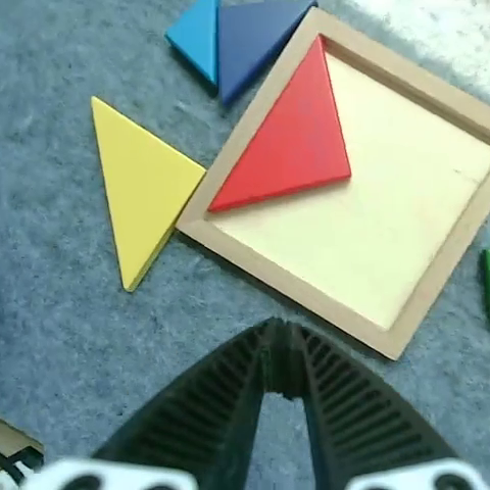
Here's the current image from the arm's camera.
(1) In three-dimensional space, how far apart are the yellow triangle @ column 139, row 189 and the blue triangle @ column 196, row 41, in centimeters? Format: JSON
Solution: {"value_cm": 7.7}
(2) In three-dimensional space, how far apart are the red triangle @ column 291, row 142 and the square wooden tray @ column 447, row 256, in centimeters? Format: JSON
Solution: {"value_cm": 9.1}
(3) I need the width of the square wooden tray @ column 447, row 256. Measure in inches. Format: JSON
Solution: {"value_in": 4.8}
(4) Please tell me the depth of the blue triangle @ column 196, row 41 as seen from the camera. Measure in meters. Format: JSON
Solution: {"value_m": 0.223}
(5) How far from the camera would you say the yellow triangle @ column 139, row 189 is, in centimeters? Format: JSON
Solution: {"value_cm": 22.4}
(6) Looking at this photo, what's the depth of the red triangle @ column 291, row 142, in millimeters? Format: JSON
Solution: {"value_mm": 221}
